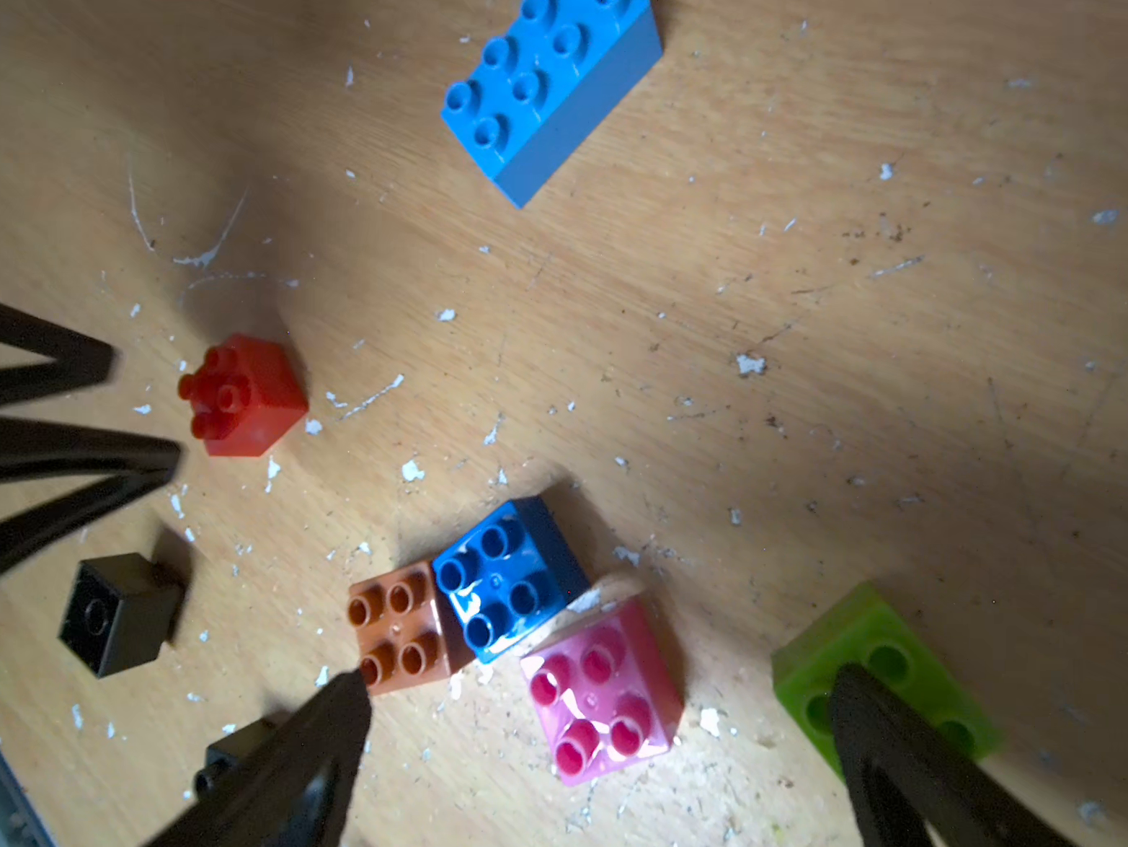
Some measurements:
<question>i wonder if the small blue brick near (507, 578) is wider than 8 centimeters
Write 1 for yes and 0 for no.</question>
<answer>0</answer>
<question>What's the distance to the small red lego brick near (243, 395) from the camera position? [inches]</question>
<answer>Roughly 6.8 inches</answer>
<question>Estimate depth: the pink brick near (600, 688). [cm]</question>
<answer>Roughly 12.2 centimeters</answer>
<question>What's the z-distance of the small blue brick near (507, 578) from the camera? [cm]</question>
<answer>Roughly 13.4 centimeters</answer>
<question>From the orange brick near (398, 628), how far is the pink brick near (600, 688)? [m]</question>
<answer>Roughly 0.064 meters</answer>
